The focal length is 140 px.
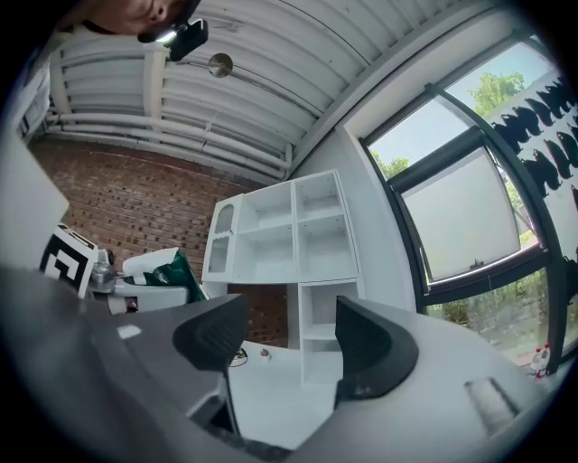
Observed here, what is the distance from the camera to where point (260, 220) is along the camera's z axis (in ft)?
3.822

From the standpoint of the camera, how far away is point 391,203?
2.798ft

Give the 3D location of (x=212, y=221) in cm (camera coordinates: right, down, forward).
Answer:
(-62.8, -6.3, 101.2)

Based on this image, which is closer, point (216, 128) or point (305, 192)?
point (305, 192)

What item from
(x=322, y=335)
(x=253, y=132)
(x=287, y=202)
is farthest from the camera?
(x=253, y=132)

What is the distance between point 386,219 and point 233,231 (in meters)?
0.948

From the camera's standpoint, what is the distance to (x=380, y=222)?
27.12 inches

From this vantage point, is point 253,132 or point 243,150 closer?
point 243,150

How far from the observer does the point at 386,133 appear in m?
1.028

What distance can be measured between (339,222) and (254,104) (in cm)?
150.7

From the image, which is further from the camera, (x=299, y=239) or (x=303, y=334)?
(x=299, y=239)

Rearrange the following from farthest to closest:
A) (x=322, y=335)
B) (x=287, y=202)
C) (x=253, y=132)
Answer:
1. (x=253, y=132)
2. (x=287, y=202)
3. (x=322, y=335)

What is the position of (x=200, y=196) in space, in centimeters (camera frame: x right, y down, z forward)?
(-94.9, -33.8, 125.9)

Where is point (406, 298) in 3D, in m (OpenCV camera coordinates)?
(0.566, 0.341, 0.500)

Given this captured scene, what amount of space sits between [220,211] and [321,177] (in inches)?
31.51

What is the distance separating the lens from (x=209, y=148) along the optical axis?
1.180 meters

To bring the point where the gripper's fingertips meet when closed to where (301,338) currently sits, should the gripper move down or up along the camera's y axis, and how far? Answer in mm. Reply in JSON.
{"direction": "down", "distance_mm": 433}

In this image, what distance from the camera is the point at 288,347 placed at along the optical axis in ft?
3.785

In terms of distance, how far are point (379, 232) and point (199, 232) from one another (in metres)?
1.437

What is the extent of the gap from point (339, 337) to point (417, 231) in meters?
1.143

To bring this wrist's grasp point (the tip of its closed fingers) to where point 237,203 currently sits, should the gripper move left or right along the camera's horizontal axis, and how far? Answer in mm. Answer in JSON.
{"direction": "left", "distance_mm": 385}

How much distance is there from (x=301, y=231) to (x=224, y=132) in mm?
1606

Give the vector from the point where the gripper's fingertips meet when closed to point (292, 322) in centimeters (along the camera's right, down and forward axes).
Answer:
(2.4, 88.8, 110.7)

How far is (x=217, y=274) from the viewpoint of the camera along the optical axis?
2.605 feet

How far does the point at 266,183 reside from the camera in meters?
1.770

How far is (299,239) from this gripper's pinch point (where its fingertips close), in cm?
62.9

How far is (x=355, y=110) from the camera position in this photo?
969mm
